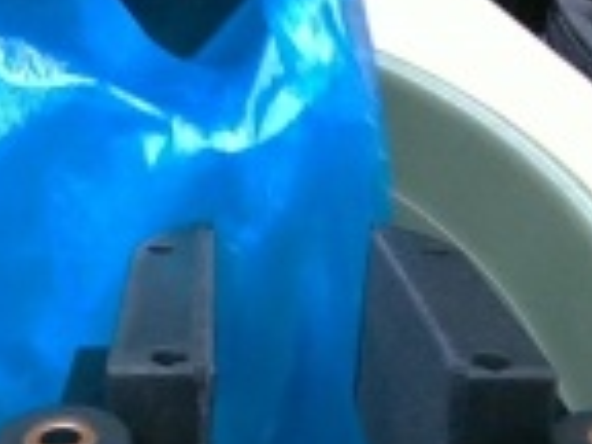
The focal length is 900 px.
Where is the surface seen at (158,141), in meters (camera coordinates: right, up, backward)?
(-0.019, 0.011, -0.121)

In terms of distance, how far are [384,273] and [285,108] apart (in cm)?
3.1

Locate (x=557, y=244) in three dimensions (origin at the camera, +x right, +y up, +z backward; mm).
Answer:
(54, -5, -193)

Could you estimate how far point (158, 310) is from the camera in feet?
0.270

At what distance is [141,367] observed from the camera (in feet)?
0.235

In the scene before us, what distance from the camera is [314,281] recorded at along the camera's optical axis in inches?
4.56

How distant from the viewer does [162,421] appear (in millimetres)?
72

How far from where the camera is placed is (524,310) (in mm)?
199

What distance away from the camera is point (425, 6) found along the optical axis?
667 millimetres

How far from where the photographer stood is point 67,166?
0.122 meters

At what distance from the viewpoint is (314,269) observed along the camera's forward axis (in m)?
0.116

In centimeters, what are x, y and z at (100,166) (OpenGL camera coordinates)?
(-2.7, 0.8, -12.2)

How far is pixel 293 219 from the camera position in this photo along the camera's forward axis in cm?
11.4
